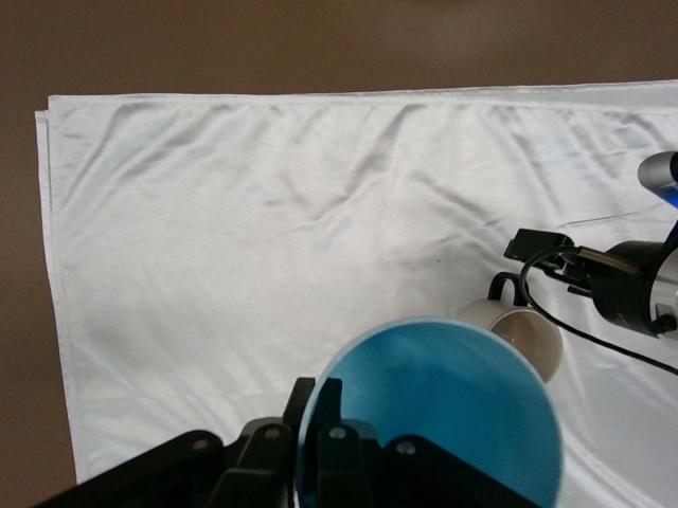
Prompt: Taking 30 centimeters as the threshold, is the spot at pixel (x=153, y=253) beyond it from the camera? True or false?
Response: True

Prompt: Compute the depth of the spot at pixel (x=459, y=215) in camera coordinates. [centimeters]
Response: 50.0 centimeters or so.

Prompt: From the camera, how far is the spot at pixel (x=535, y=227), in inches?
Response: It's about 20.2 inches away.

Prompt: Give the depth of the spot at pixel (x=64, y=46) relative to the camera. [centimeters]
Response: About 43.8 centimeters.

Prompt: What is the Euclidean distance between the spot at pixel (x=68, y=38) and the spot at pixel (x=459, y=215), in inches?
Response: The distance is about 18.8 inches.

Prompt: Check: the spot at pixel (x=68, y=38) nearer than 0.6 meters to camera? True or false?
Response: True

